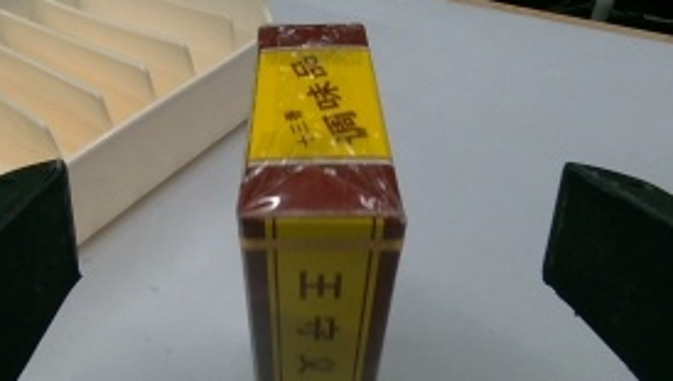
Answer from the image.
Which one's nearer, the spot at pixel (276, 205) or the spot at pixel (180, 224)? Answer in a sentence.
Between the spot at pixel (276, 205) and the spot at pixel (180, 224), the lens is nearest to the spot at pixel (276, 205).

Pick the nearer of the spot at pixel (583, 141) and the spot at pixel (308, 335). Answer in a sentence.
Of the two, the spot at pixel (583, 141) and the spot at pixel (308, 335), the one nearest the camera is the spot at pixel (308, 335).

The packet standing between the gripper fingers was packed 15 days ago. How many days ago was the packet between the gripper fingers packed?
15 days ago.

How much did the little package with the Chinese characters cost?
I can't tell its price from the photo.

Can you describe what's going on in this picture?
A small yellow and dark red box with Chinese writing, wrapped in clear plastic, stands upright on a pale grey surface between two dark gripper fingers. Behind it on the left is a cream-coloured tray split into slots by thin dividers.

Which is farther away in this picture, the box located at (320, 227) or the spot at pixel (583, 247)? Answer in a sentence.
Of the box located at (320, 227) and the spot at pixel (583, 247), the one farther from the camera is the spot at pixel (583, 247).

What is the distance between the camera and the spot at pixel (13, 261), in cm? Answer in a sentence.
The range from the camera to the spot at pixel (13, 261) is 7cm.

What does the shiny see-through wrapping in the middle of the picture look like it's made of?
Clear plastic film.

